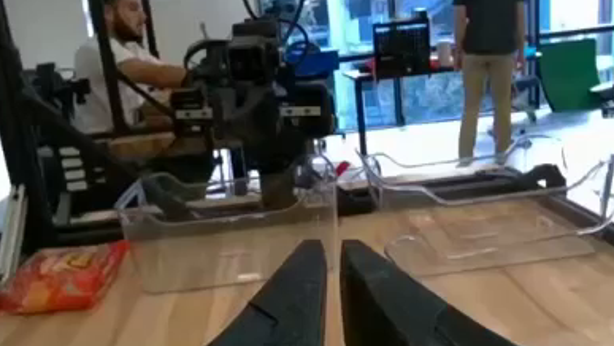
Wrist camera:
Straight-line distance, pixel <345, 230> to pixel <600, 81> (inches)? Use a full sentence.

The vector from pixel <345, 230> to pixel <600, 81> has a length of 197.4 inches.

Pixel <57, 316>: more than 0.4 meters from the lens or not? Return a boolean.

true

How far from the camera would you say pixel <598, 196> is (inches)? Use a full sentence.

Measured from the camera, pixel <598, 196> is 27.2 inches away.

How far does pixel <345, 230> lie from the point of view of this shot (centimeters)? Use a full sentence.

The distance between the lens and pixel <345, 230> is 70.1 centimeters.

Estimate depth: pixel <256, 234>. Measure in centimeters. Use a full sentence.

Pixel <256, 234> lies at roughly 56.3 centimeters from the camera.

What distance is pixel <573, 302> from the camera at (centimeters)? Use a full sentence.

The distance from the camera to pixel <573, 302> is 46.8 centimeters.

